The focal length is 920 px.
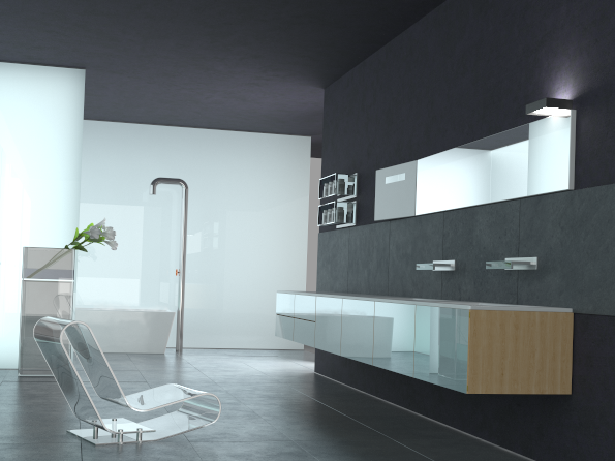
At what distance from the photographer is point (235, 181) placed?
1588 cm

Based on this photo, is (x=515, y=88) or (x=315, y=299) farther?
(x=315, y=299)

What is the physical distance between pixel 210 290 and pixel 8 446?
373 inches

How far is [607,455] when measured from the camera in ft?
18.1

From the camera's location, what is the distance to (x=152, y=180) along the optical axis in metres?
15.5

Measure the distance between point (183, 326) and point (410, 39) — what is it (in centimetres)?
727

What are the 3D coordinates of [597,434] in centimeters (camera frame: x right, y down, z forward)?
(179, 126, 563)

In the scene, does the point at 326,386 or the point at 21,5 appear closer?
the point at 21,5

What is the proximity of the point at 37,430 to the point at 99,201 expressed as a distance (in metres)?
8.75

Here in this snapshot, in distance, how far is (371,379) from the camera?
9.85 metres

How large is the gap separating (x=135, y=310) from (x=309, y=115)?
4304 millimetres

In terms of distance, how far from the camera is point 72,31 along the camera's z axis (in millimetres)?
9857

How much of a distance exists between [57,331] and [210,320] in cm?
939

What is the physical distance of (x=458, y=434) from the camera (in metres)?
7.41

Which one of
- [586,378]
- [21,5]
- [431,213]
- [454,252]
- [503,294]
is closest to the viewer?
[586,378]

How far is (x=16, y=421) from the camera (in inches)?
287

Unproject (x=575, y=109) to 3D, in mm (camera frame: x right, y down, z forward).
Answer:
(1773, -803, 6103)

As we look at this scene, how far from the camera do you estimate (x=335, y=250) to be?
1138 cm

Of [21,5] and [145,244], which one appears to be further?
[145,244]

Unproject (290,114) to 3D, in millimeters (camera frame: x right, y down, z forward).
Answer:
(-256, -1796, 14244)

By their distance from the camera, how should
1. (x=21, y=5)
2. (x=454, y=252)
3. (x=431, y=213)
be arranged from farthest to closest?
(x=21, y=5), (x=431, y=213), (x=454, y=252)

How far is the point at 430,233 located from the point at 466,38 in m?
1.75

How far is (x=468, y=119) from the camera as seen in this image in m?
7.75
